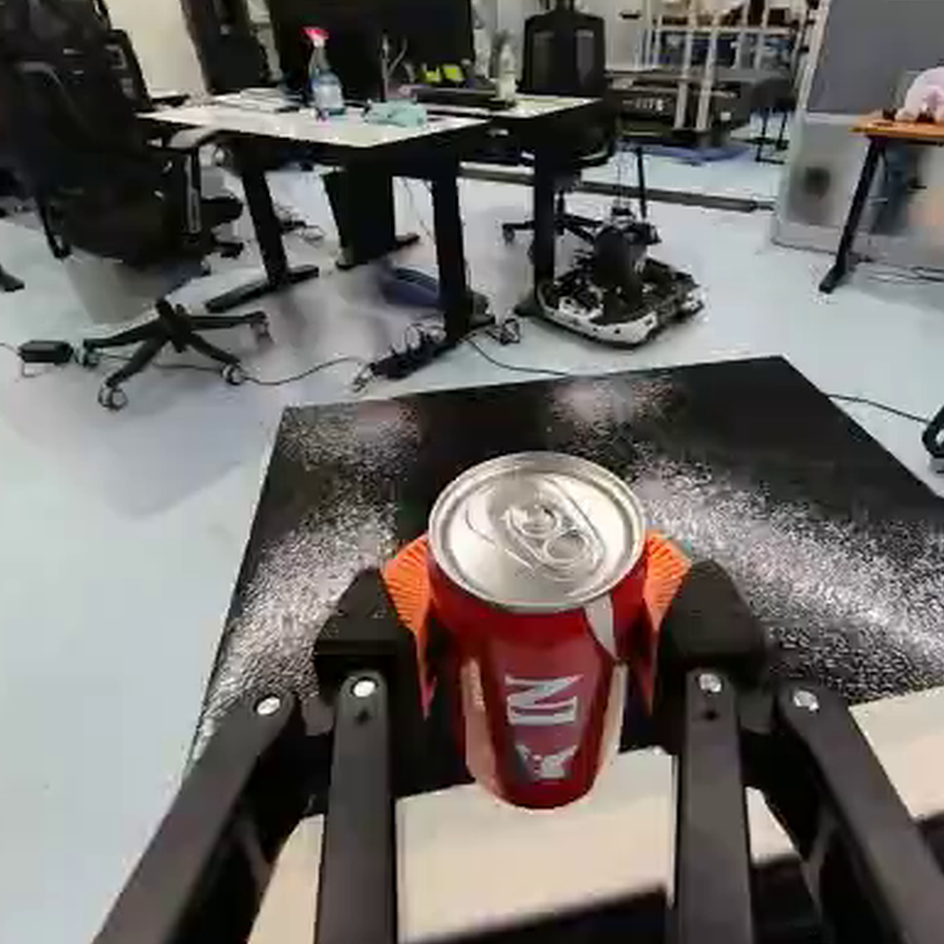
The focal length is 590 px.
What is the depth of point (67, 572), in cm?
139.6
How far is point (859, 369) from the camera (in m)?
2.224
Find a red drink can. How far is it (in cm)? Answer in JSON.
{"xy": [533, 533], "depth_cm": 15.3}
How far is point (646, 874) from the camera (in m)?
0.227
